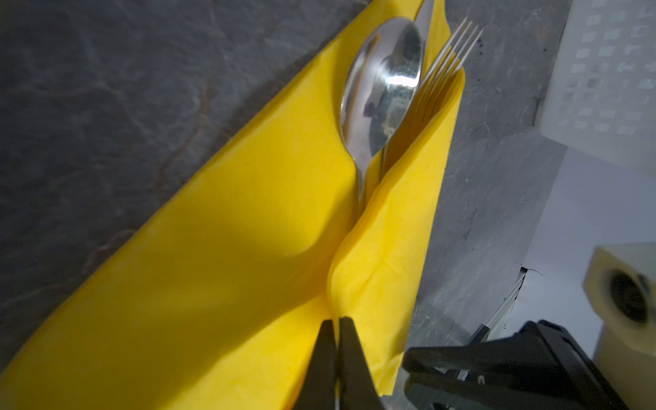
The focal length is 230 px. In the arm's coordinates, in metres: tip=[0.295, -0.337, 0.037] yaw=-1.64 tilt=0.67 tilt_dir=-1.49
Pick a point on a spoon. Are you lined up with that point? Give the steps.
Spoon: pixel (386, 69)
Where the gripper would land if lowered vertically: (308, 309)
Offset right in the image ≈ 0.029 m
Offset up in the image ≈ 0.093 m
Image right, in the arm's axes = (cos(yaw), sin(yaw)) = (cos(-1.64), sin(-1.64)) = (-0.069, -0.998)
Image up, in the arm's axes = (-sin(yaw), cos(yaw)) = (0.998, -0.069)
Move = offset right * image right + offset up * image up = 0.029 * (-0.069, -0.998) + 0.093 * (0.998, -0.069) = (0.091, -0.035) m
Goal = tip + move = (0.295, -0.337) + (0.091, -0.035) = (0.386, -0.372) m
Distance to move = sqrt(0.091^2 + (-0.035)^2) = 0.097 m
Lined up (within 0.02 m)? 0.097 >= 0.02, so no
